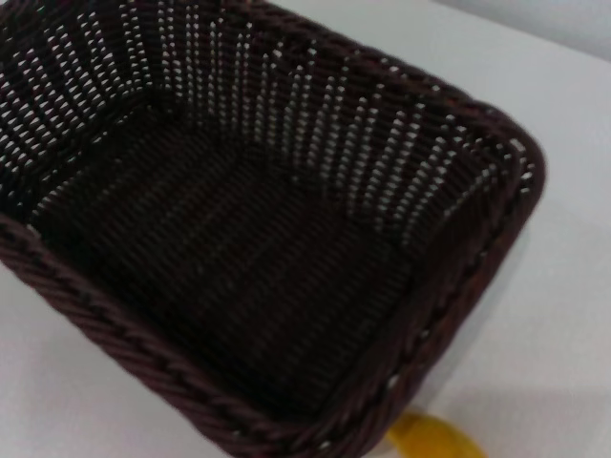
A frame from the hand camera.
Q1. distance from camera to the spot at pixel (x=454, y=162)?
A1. It's roughly 32.1 centimeters from the lens.

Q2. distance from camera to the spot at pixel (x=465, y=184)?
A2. It's roughly 32.1 centimeters from the lens.

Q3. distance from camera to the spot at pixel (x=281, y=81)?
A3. It's roughly 36.4 centimeters from the lens.

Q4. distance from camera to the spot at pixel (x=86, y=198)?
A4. It's roughly 41.0 centimeters from the lens.

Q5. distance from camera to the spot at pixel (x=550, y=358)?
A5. It's roughly 35.1 centimeters from the lens.

